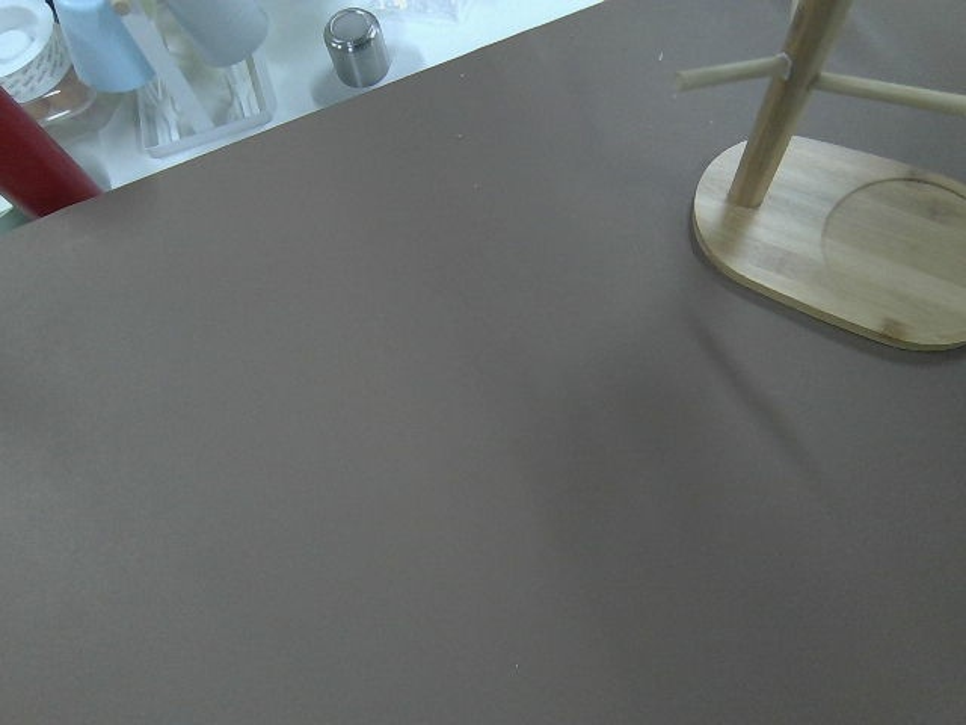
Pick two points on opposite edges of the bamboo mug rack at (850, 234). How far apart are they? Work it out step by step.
Real size ≈ 16.1 cm
Edge pixels: (704, 175), (936, 175)
Size in pixels = 936 - 704 = 232 px
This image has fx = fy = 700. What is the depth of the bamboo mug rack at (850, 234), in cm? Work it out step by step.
Distance = focal length * real size / size in pixels = 700 * 16.1 / 232 = 48.6 cm
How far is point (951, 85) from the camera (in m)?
0.53
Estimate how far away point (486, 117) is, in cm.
56.0
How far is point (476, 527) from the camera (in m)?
0.43
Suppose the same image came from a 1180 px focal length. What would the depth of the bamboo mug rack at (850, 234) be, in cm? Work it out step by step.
Distance = focal length * real size / size in pixels = 1180 * 16.1 / 232 = 81.9 cm
